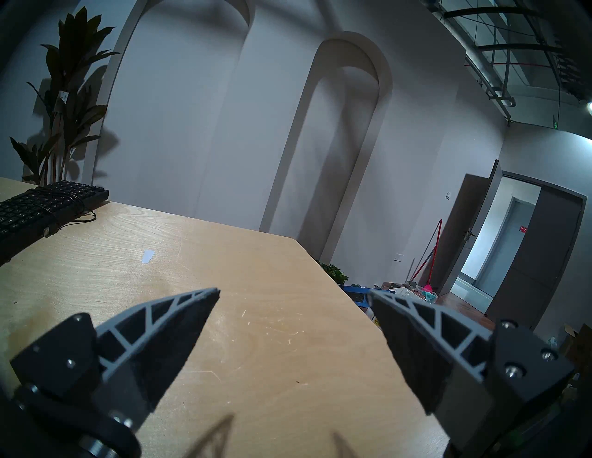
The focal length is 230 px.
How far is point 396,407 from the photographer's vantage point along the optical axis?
21.6cm

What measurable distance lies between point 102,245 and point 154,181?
153.1 cm

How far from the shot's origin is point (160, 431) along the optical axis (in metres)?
0.13

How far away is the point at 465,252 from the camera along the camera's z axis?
2.92 metres

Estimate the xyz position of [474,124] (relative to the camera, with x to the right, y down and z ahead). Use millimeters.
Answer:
(2473, -1402, 2634)

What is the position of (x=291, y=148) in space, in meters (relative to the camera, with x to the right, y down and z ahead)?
(-0.012, -0.675, 1.891)

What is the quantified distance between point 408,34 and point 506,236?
4.74 metres

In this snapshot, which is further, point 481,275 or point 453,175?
point 481,275

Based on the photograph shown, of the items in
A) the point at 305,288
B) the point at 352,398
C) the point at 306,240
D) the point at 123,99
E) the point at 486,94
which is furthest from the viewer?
the point at 486,94

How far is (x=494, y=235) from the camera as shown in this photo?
4.32 meters

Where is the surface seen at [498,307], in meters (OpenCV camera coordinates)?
(2.841, 1.098, 2.600)

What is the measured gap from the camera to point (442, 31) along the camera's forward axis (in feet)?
5.87

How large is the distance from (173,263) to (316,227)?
194.8cm

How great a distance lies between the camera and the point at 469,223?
3.07 meters

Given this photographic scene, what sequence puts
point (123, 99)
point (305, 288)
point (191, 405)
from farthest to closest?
point (123, 99) → point (305, 288) → point (191, 405)

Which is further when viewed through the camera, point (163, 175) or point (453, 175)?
point (453, 175)

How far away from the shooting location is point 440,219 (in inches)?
115.21

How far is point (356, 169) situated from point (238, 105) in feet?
3.97

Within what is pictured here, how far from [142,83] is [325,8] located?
56.90 inches

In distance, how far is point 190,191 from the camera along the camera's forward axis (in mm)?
1720

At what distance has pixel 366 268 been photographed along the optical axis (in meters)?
2.45

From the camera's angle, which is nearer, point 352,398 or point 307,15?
point 352,398

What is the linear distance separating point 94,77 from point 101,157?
0.56m
